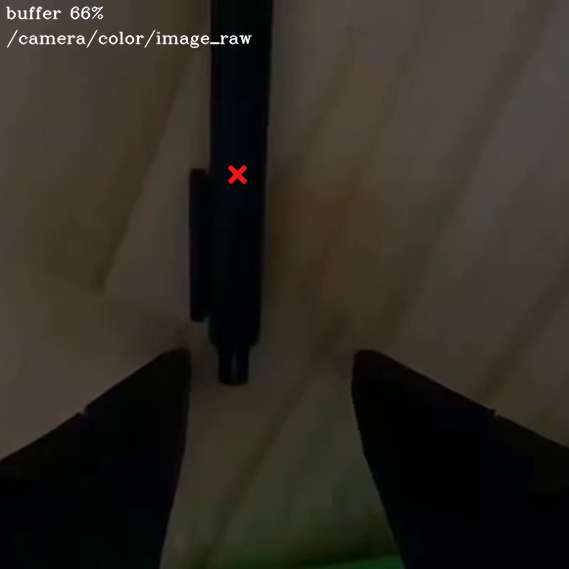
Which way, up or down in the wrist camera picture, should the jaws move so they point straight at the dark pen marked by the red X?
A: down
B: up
B

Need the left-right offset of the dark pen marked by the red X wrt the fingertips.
Left: 0.9 cm.

